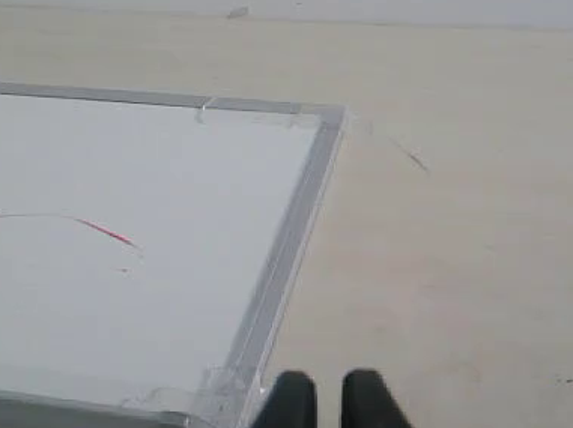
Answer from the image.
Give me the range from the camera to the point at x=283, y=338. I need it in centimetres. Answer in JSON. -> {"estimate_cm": 35.2}
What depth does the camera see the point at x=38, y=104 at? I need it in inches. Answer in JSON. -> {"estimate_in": 22.4}
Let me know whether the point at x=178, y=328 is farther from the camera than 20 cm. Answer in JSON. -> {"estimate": true}
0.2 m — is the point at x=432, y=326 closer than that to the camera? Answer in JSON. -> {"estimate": false}
